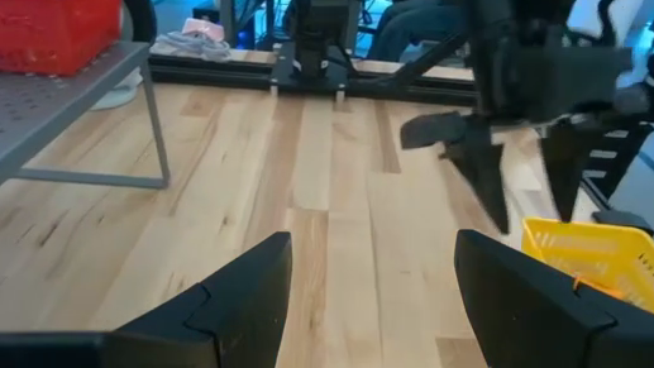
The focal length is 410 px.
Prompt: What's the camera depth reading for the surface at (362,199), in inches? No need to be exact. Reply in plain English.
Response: Looks like 18 in.

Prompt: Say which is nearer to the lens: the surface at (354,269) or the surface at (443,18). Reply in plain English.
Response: The surface at (354,269) is closest.

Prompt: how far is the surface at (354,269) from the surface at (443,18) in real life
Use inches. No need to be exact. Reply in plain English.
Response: approx 82 in

